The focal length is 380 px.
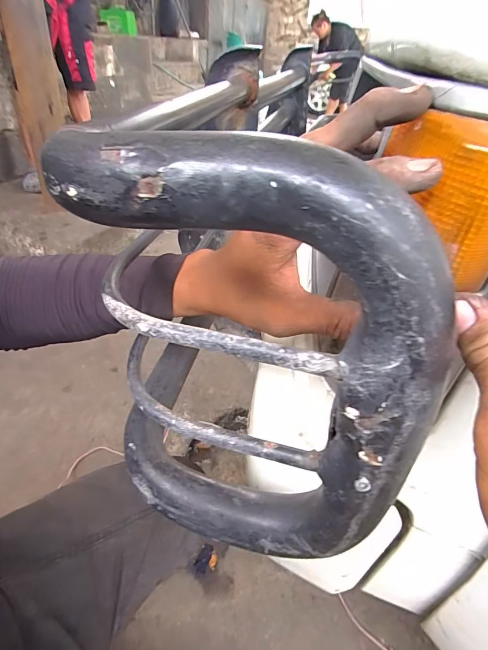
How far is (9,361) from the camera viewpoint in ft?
3.582

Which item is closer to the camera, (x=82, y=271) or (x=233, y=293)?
(x=233, y=293)

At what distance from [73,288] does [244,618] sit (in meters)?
0.728

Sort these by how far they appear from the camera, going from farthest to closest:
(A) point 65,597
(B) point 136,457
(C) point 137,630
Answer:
(C) point 137,630
(A) point 65,597
(B) point 136,457

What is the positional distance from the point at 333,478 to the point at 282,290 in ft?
0.350

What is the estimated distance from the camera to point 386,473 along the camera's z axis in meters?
0.173

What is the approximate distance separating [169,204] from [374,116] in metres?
0.123

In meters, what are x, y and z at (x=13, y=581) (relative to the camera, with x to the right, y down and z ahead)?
(-0.259, 0.286, 0.433)

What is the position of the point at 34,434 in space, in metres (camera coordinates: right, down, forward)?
(-0.533, 0.276, 0.966)

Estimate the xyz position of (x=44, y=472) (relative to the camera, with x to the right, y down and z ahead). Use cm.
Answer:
(-47.2, 34.5, 90.0)

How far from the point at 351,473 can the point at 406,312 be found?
0.304 ft

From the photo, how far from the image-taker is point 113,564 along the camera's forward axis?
1.628 ft

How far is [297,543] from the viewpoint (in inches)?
9.29

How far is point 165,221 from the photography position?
140mm

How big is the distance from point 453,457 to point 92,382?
1.070 m

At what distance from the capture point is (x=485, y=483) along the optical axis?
13.5 cm

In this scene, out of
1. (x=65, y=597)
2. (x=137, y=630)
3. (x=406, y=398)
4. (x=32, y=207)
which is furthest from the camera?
(x=32, y=207)

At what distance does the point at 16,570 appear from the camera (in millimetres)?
441

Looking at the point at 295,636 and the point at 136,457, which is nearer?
the point at 136,457

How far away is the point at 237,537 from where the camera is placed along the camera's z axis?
0.251 m

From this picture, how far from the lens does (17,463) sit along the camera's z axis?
91.0 centimetres

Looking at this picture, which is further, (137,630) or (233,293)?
(137,630)

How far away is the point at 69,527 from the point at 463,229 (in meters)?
0.543
